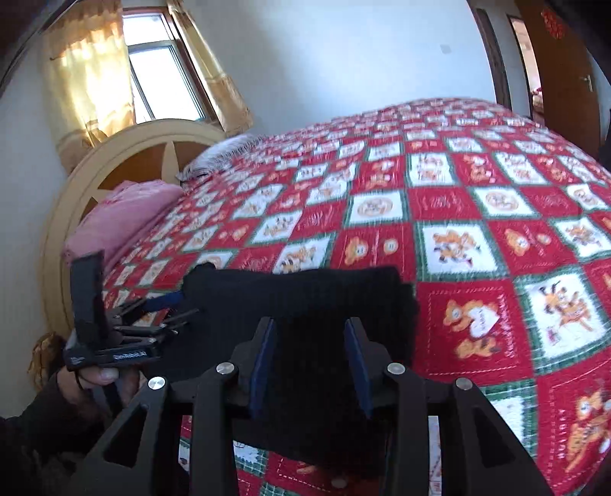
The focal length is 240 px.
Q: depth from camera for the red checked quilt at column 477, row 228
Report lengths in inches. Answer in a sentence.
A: From the lens, the red checked quilt at column 477, row 228 is about 8.6 inches away.
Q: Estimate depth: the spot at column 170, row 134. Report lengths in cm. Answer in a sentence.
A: The depth of the spot at column 170, row 134 is 120.3 centimeters.
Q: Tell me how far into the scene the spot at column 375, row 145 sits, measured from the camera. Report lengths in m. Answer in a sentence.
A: In this image, the depth of the spot at column 375, row 145 is roughly 0.534 meters.
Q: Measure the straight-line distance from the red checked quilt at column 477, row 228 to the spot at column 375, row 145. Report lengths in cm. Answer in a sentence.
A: Measured point to point, the red checked quilt at column 477, row 228 and the spot at column 375, row 145 are 41.1 centimeters apart.
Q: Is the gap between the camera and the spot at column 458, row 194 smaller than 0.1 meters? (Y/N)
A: N
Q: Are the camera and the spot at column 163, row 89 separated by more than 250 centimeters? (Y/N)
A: N
